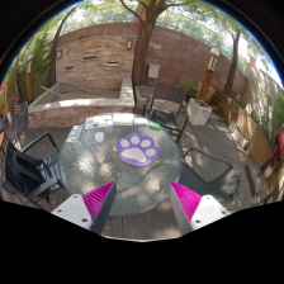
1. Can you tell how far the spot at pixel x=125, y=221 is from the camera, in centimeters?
92.0 cm
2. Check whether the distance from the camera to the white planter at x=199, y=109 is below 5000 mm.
Yes
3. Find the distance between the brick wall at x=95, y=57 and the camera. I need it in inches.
88.6 in
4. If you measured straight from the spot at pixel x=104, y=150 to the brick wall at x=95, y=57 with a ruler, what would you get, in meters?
3.141 m
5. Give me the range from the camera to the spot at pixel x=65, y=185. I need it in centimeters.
41.8 cm
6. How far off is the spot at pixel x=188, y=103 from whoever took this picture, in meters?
3.138 m
